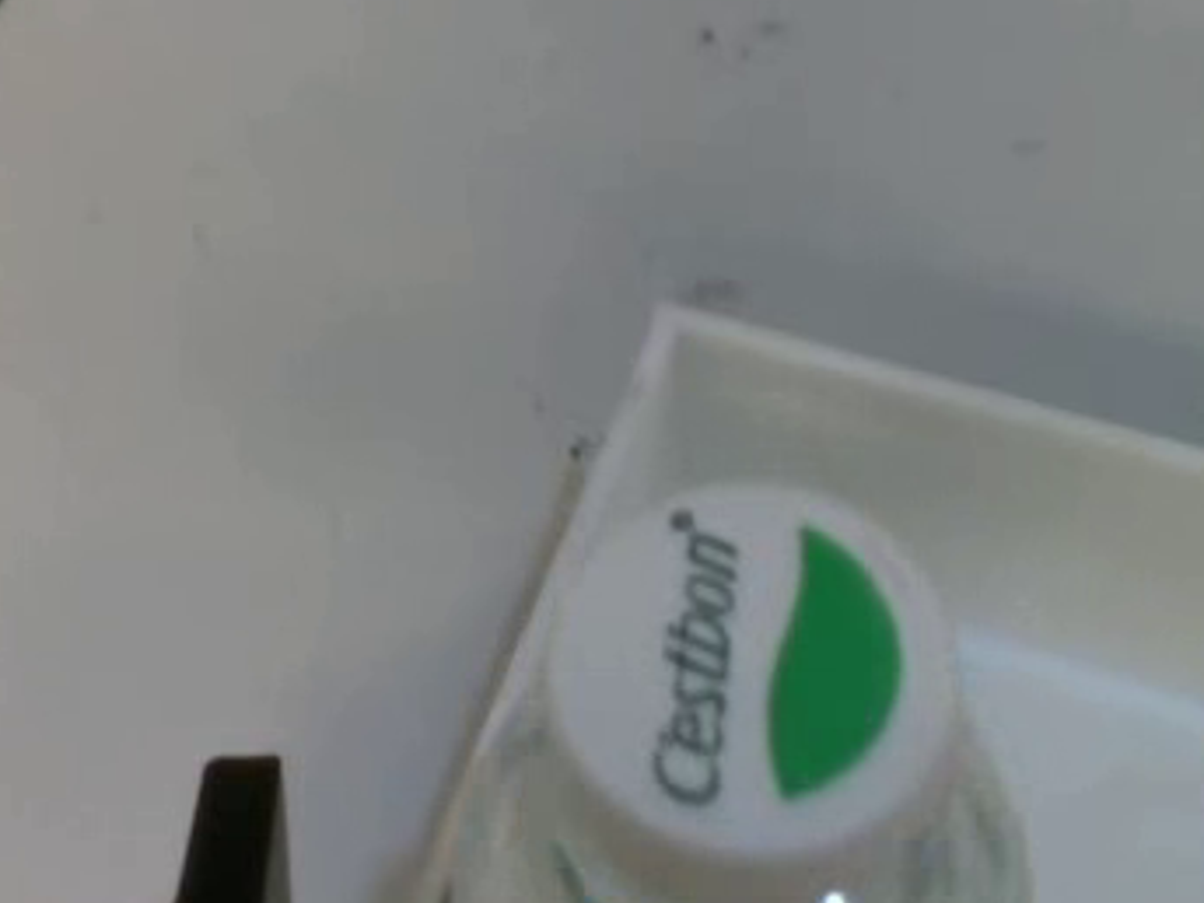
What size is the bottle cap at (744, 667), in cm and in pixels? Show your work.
Real size ≈ 3.2 cm
Opposite edges: (679, 499), (830, 888)
Size in pixels = √((830 - 679)² + (888 - 499)²) = 417 px
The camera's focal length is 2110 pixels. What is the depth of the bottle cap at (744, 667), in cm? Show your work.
Depth = focal length · real size / size in pixels = 2110 · 3.2 / 417 = 16.2 cm
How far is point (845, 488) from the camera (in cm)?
33.2
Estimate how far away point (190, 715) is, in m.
0.378
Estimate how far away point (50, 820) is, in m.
0.374
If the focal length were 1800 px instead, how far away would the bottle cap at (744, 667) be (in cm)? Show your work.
Depth = focal length · real size / size in pixels = 1800 · 3.2 / 417 = 13.8 cm
